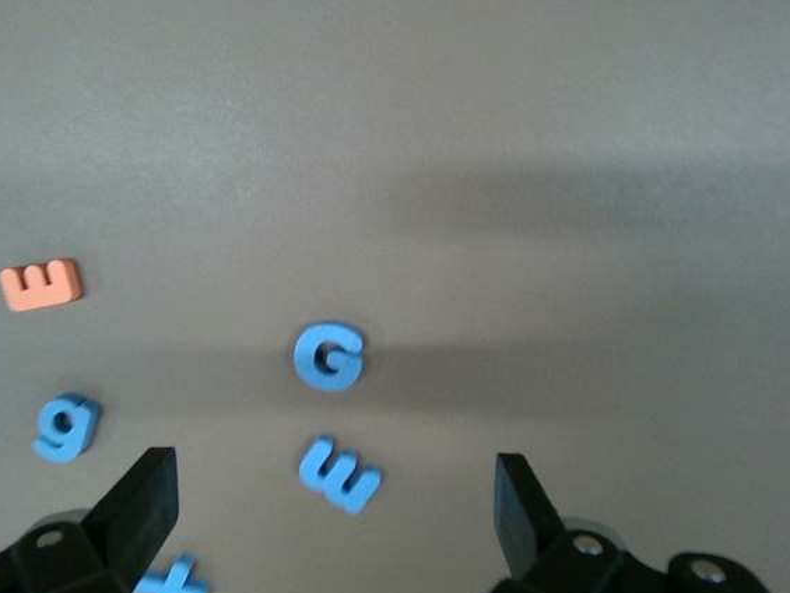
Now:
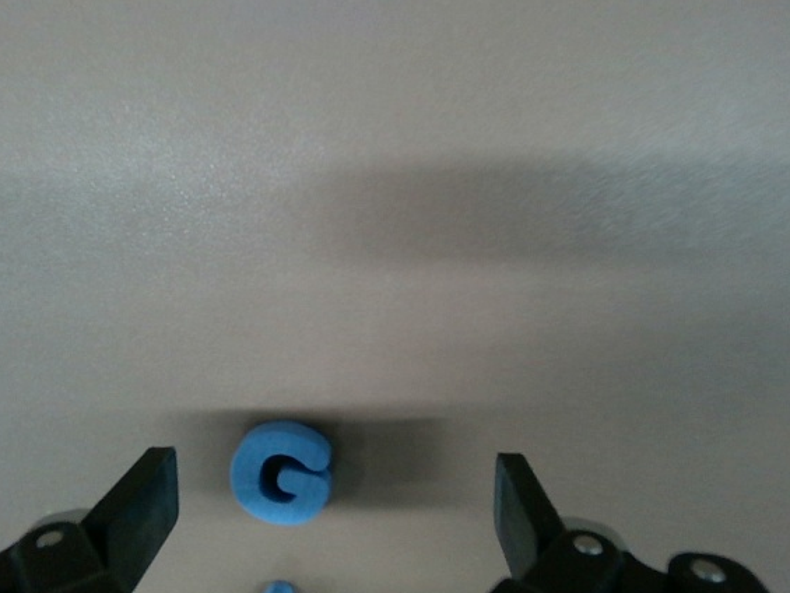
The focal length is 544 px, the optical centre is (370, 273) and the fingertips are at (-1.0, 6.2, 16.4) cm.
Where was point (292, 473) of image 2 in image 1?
[338, 355]
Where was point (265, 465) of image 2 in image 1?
[319, 348]
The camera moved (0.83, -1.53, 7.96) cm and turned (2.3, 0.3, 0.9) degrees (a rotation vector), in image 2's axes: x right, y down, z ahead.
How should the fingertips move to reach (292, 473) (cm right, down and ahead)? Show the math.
Match in image 1: (338, 355)
Lens distortion: small
Corrected for the turn = (338, 355) rotated by (-2.3, -0.3, -0.9) degrees = (336, 378)
Disparity in y = 378 - 473 = -95 px
Pixels from centre = 378 - 273 = 105 px
Depth = (focal length * move down - pixels from centre * move ahead) / disparity = (544 * (-1.53) - 105 * 7.96) / (-95) = (-832.32 - 835.8) / (-95) = -1668.12 / (-95) = 17.6 cm
Right of the camera = (x - centre x) * depth / focal length = (292 - 370) * 17.6 / 544 = -2.5 cm
Down from the camera = (y - centre y) * depth / focal length = (473 - 273) * 17.6 / 544 = 6.5 cm
Offset = (right, down, depth) - fingertips = (-2.5, 6.5, 17.6) - (-1.0, 6.2, 16.4) = (-1.5, 0.3, 1.2) cm
Would closing now pinch that exact spot? maybe
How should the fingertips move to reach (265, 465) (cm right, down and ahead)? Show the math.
Match in image 1: (319, 348)
Lens distortion: small
Corrected for the turn = (319, 348) rotated by (-2.3, -0.3, -0.9) degrees = (317, 371)
Disparity in y = 371 - 465 = -94 px
Pixels from centre = 371 - 273 = 98 px
Depth = (focal length * move down - pixels from centre * move ahead) / disparity = (544 * (-1.53) - 98 * 7.96) / (-94) = (-832.32 - 780.08) / (-94) = -1612.4 / (-94) = 17.2 cm
Right of the camera = (x - centre x) * depth / focal length = (265 - 370) * 17.2 / 544 = -3.3 cm
Down from the camera = (y - centre y) * depth / focal length = (465 - 273) * 17.2 / 544 = 6.1 cm
Offset = (right, down, depth) - fingertips = (-3.3, 6.1, 17.2) - (-1.0, 6.2, 16.4) = (-2.3, -0.1, 0.8) cm
Would closing now pinch that exact spot? maybe
